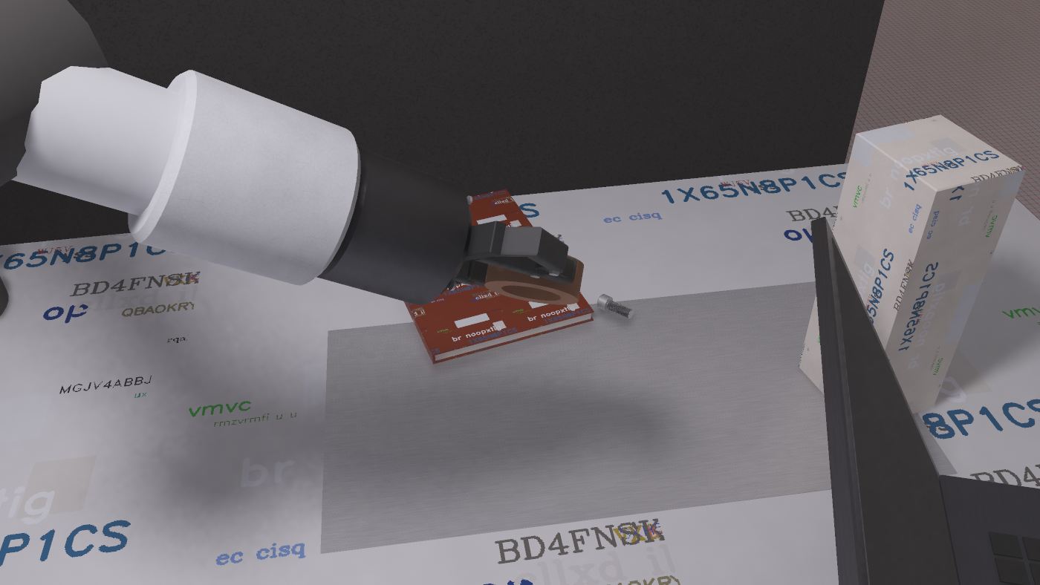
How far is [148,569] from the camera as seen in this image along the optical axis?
21.59 inches

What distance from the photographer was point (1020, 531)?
1.798 ft

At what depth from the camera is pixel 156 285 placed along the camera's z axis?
2.514ft

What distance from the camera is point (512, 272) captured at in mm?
455

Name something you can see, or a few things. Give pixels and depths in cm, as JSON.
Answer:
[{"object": "bolt", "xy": [613, 306], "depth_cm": 72.3}]

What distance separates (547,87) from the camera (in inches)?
41.86

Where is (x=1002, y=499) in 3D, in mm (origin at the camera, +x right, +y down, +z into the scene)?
(302, 130, 567)

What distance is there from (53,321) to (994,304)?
762 millimetres

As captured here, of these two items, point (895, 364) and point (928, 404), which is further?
point (928, 404)

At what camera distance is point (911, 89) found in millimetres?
2421

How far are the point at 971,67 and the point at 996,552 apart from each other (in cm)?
234.3

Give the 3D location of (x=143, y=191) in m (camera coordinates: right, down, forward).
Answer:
(-0.146, -0.039, 0.351)

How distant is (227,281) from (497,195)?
0.254 m

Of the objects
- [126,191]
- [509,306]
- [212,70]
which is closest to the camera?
[126,191]

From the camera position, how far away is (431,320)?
27.98 inches

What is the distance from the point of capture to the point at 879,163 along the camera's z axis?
0.542 m

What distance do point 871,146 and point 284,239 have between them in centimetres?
36.0

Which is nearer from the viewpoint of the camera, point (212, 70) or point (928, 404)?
point (928, 404)
